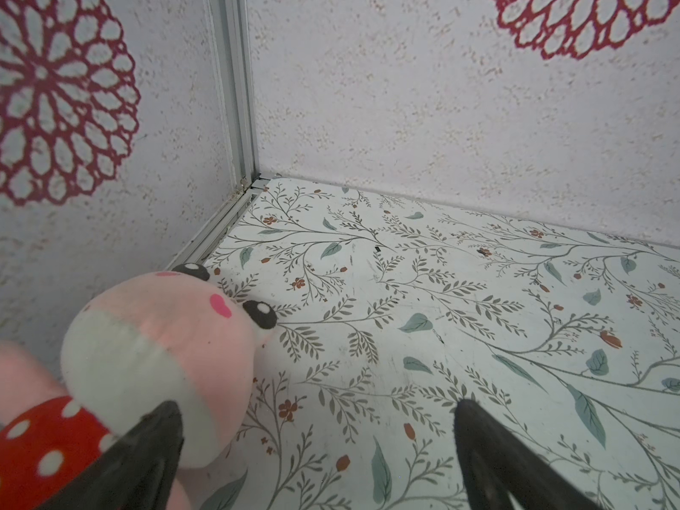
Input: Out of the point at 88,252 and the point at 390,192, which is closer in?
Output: The point at 88,252
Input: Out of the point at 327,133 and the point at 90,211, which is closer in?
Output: The point at 90,211
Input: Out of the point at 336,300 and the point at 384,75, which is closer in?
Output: The point at 336,300
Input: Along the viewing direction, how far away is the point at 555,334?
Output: 27.2 centimetres
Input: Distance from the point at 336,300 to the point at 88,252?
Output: 23.0 centimetres
